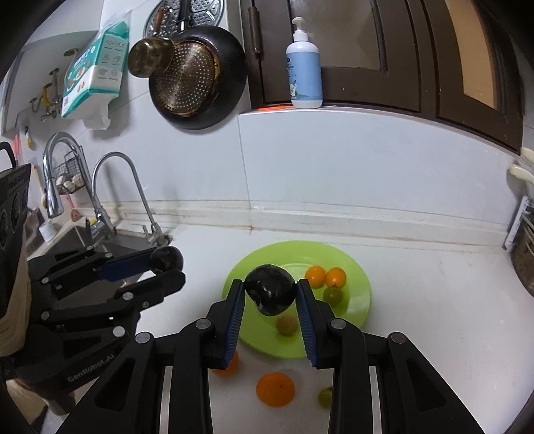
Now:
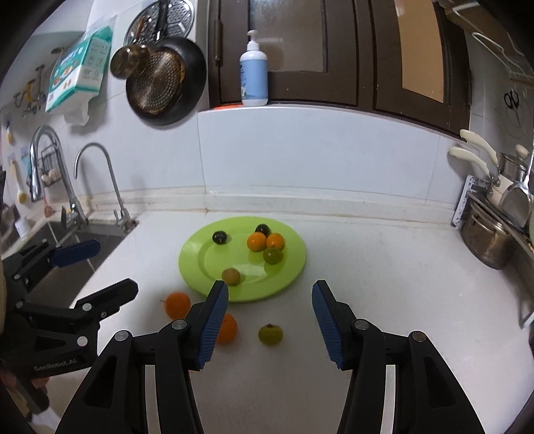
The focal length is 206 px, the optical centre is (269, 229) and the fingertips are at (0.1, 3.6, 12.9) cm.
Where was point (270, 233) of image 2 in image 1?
[330, 267]
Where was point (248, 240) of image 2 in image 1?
[306, 276]
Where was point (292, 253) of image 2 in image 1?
[355, 292]
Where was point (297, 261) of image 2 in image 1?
[361, 303]
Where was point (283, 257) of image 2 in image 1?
[343, 297]
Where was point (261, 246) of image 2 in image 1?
[320, 282]
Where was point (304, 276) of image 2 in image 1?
[368, 320]
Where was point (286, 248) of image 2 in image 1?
[347, 286]
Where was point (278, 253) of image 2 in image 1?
[340, 292]
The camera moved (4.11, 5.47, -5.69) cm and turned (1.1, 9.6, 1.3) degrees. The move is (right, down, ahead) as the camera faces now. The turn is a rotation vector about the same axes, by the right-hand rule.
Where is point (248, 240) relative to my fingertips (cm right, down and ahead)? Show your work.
Match in image 1: (306, 276)
Lens distortion: small
Without the rotation = (306, 276) rotated by (-1.1, -9.6, -1.3) degrees = (272, 279)
Shift in y = 279 - 240 = 39 px
Pixels from centre = 279 - 229 = 50 px
Depth = (focal length × move down - pixels from centre × move ahead) / shift = (206 × 5.47 - 50 × (-5.69)) / 39 = (1126.82 - (-284.5)) / 39 = 1411.32 / 39 = 36.2 cm
Right of the camera ≈ -3.9 cm
Down from the camera ≈ 2.0 cm
Offset = (right, down, depth) - fingertips = (-3.9, 2.0, 36.2) - (0.1, 3.6, 12.9) = (-4.0, -1.6, 23.3) cm
Between the fingers? no
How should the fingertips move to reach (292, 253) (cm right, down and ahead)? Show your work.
Match in image 1: (355, 292)
Lens distortion: too large to triangulate
Estimated depth ≈ 34.4 cm
Right of the camera = (x - centre x) × depth / focal length = (292 - 269) × 34.4 / 206 = 3.8 cm
Down from the camera = (y - centre y) × depth / focal length = (253 - 229) × 34.4 / 206 = 4.0 cm
Offset = (right, down, depth) - fingertips = (3.8, 4.0, 34.4) - (0.1, 3.6, 12.9) = (3.7, 0.4, 21.5) cm
Between the fingers? no
